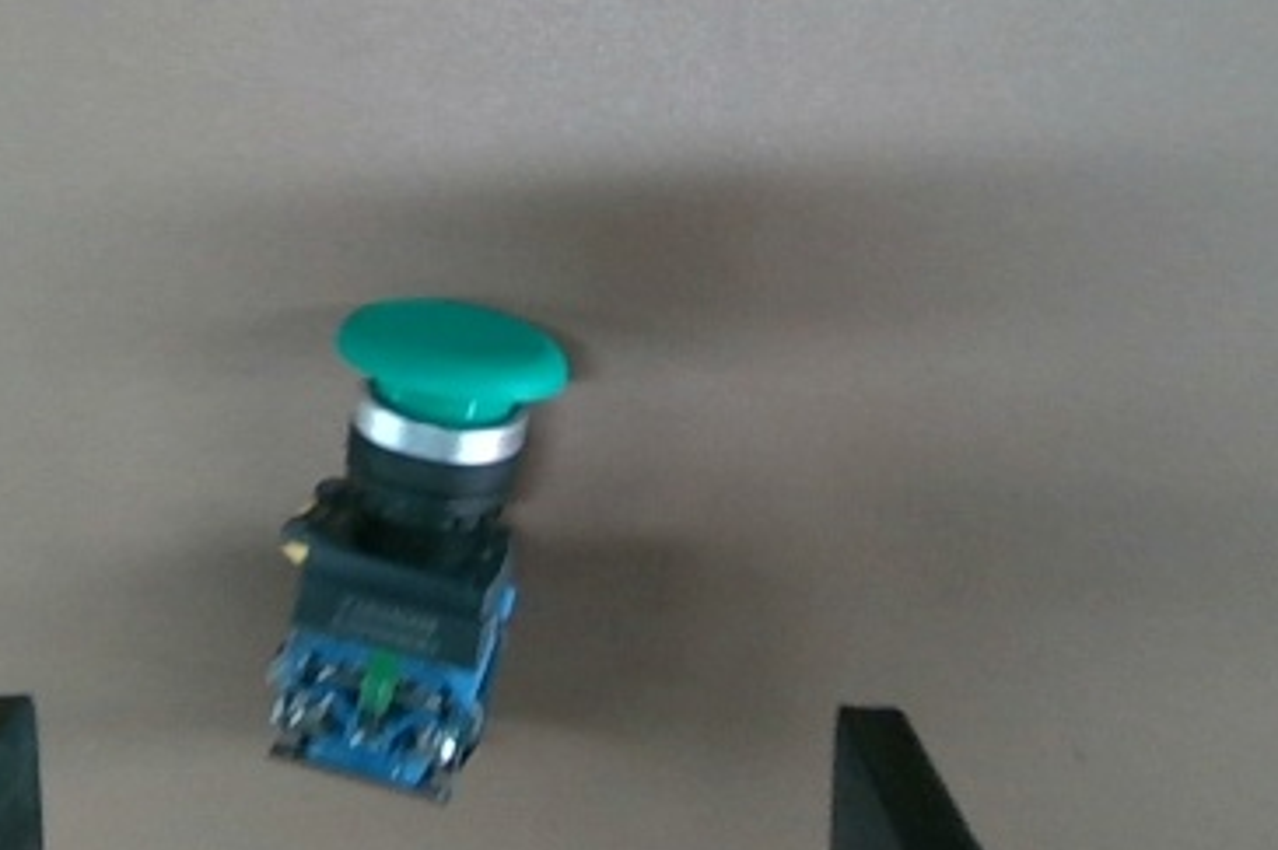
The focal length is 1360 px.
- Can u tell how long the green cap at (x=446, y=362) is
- 0.035 metres
